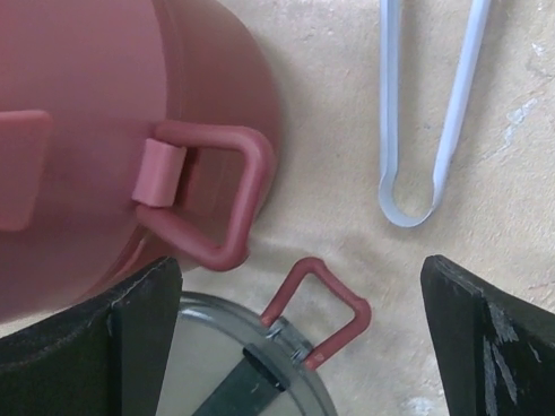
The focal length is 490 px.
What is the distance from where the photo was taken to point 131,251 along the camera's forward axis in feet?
0.526

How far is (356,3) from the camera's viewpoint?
0.726 feet

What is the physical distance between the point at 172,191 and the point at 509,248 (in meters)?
0.137

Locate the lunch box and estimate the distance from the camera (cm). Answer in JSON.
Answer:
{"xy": [79, 88], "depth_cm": 12.5}

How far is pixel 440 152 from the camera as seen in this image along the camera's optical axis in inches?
7.30

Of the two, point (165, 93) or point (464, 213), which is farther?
point (464, 213)

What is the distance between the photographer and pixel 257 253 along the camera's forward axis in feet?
0.814

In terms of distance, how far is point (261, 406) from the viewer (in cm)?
24.6

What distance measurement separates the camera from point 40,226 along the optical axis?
0.129 m

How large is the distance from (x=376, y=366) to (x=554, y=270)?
8.7 centimetres

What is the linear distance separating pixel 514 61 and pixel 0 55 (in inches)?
7.08

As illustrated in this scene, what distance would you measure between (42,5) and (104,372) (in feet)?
0.280

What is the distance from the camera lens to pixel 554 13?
0.185 meters

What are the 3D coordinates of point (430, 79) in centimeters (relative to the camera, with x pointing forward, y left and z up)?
(20.8, -6.6, 5.6)

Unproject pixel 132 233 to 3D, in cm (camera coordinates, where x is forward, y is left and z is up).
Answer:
(15.4, 4.4, -0.8)

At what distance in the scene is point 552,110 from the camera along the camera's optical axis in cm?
18.7

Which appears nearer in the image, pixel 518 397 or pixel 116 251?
pixel 518 397
